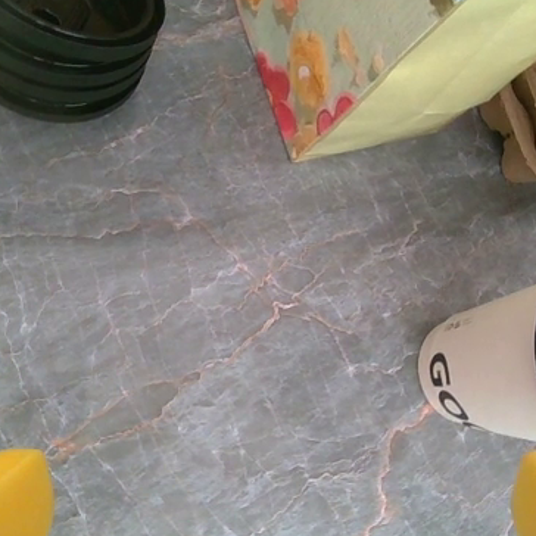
[request] From the tips of the fingers, how far is it to the takeout coffee near (502, 371)?
1) 34 centimeters
2) 19 centimeters
3) 60 centimeters
4) 106 centimeters
[reply] 2
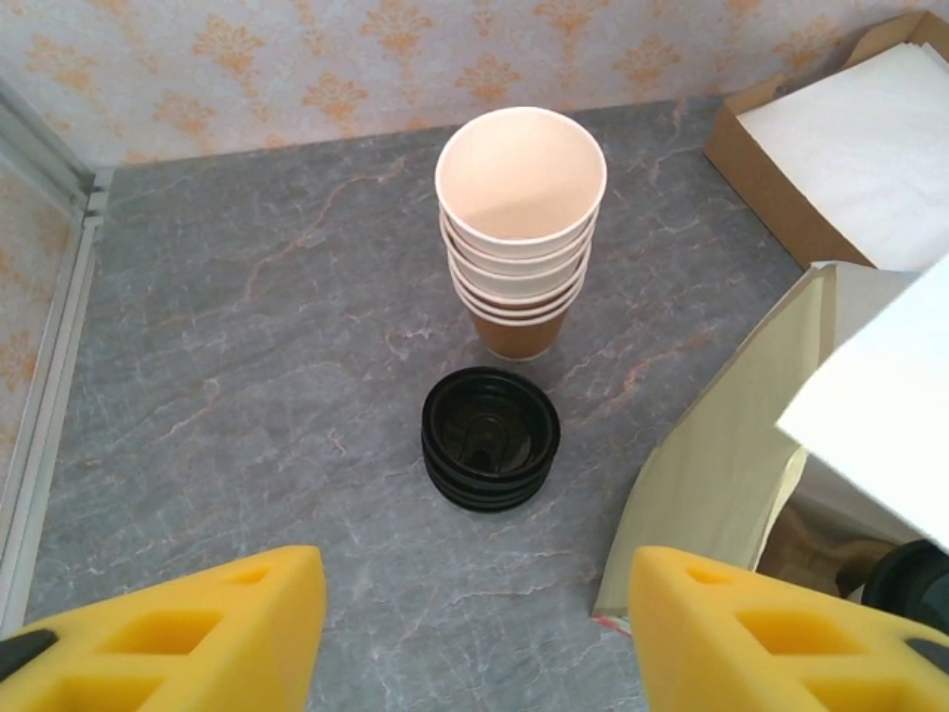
[request] From the tips of the fingers, how far is it to the stacked cups?
1) 14 centimeters
2) 29 centimeters
[reply] 2
